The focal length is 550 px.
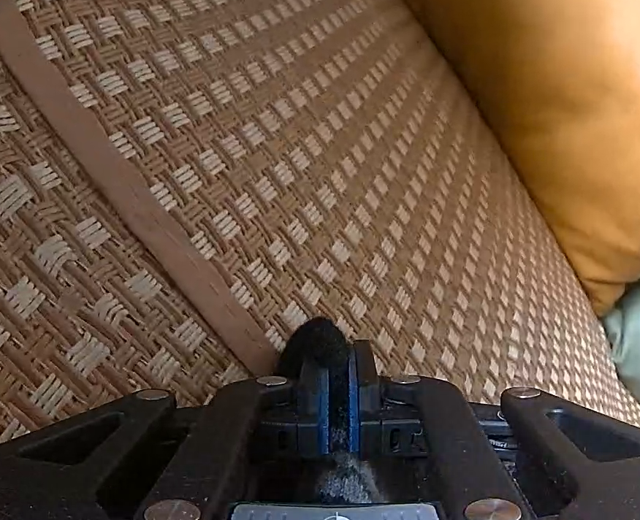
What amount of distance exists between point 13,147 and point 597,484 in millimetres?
136

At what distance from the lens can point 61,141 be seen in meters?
0.128

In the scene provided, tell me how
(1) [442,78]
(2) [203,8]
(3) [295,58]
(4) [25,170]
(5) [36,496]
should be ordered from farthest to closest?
(1) [442,78] → (3) [295,58] → (2) [203,8] → (4) [25,170] → (5) [36,496]

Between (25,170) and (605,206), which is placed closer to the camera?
(25,170)

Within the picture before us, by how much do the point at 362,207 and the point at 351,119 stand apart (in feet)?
0.155

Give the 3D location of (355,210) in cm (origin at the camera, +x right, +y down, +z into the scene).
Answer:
(1.4, -1.9, 21.8)

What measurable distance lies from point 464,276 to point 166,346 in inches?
7.21

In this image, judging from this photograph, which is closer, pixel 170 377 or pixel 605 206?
pixel 170 377

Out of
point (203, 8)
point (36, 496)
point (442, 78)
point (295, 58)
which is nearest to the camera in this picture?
point (36, 496)

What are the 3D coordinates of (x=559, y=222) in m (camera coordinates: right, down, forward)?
(0.225, -0.034, 0.484)

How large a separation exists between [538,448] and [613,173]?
1.453ft

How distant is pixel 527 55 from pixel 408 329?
0.326 meters

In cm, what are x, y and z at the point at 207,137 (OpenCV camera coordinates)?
(-3.5, -3.8, 16.8)

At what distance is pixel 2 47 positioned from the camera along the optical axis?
122mm

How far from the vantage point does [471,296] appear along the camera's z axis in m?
0.274

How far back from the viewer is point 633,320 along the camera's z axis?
542mm

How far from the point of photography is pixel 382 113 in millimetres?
274

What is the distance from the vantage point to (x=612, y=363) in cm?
53.7

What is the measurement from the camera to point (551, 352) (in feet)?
1.113

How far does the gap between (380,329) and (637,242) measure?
391mm

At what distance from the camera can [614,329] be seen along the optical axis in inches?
21.58

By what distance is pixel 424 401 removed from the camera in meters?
0.096
